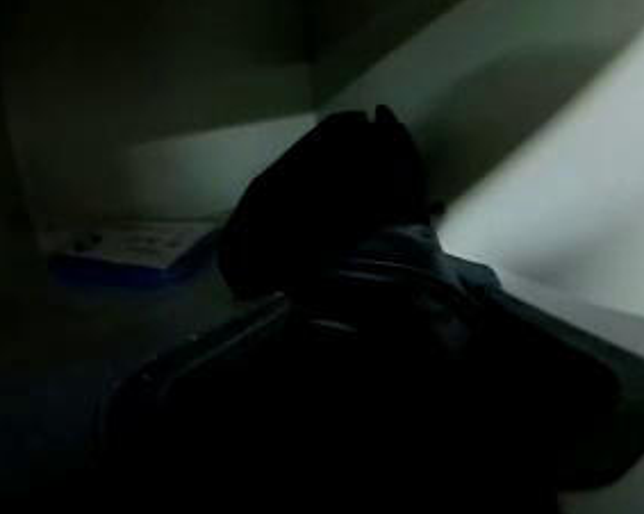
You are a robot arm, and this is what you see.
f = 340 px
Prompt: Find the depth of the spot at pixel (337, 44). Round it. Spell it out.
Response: Twenty-five centimetres

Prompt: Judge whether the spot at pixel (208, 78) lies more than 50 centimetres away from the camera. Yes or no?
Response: No

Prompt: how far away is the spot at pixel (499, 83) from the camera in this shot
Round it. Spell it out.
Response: Thirteen centimetres

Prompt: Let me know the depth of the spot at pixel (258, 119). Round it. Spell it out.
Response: Thirty-two centimetres

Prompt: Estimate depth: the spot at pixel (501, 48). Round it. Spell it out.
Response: Twelve centimetres

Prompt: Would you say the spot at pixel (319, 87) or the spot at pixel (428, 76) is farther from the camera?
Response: The spot at pixel (319, 87)

